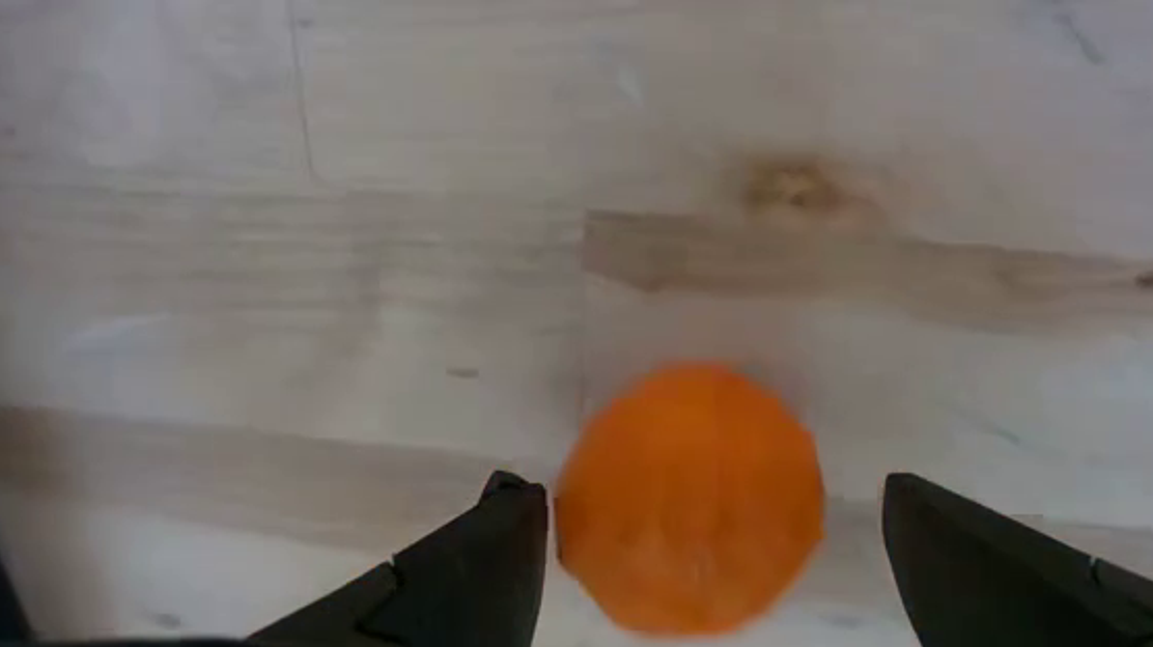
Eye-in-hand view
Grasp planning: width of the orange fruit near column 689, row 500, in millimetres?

43mm

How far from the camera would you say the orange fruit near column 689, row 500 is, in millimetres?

About 99mm.

